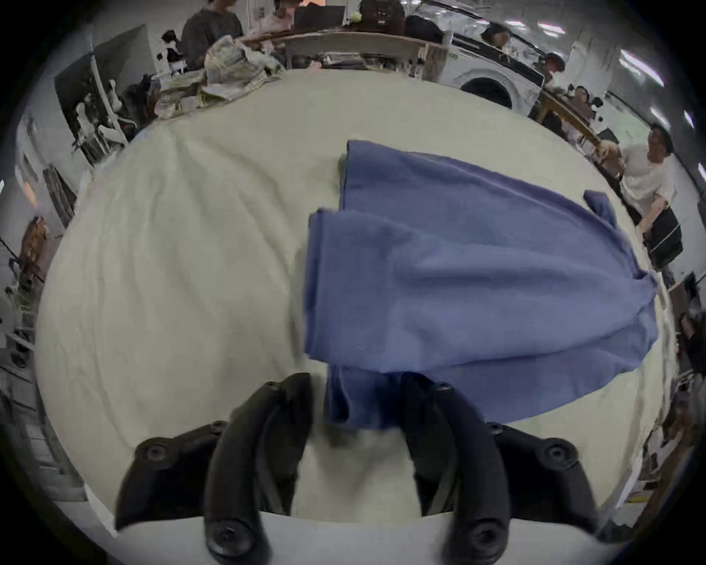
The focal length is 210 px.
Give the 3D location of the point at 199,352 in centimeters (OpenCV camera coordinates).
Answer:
(-9.0, 4.0, 9.7)

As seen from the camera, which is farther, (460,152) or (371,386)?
(460,152)

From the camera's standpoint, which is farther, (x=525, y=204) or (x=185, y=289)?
(x=525, y=204)

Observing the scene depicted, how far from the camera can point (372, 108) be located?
0.235 meters

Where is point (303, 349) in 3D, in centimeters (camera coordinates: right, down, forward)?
(-2.6, 3.4, 10.3)

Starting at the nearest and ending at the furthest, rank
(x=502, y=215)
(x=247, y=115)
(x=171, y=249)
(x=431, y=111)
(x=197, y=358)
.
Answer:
(x=197, y=358) → (x=171, y=249) → (x=502, y=215) → (x=247, y=115) → (x=431, y=111)

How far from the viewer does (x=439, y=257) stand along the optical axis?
11.4 cm

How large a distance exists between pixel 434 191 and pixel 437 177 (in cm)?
1.6

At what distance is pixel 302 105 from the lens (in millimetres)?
234

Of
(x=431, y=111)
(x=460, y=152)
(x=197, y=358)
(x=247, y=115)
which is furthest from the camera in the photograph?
(x=431, y=111)

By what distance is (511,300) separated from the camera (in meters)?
0.114

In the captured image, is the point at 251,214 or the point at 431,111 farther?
the point at 431,111

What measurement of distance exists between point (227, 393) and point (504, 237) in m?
0.219

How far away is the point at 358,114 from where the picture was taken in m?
0.219

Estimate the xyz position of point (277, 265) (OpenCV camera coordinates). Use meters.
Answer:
(-0.045, -0.010, 0.120)

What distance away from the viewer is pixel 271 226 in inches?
5.18

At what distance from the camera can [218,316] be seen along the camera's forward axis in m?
0.106

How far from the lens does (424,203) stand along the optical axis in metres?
0.144

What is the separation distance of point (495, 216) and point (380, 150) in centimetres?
11.1

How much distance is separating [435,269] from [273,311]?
0.304ft

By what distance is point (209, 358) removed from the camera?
9.6cm

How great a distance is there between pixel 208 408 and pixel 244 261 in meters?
0.091

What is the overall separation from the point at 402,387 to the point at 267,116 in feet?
1.132
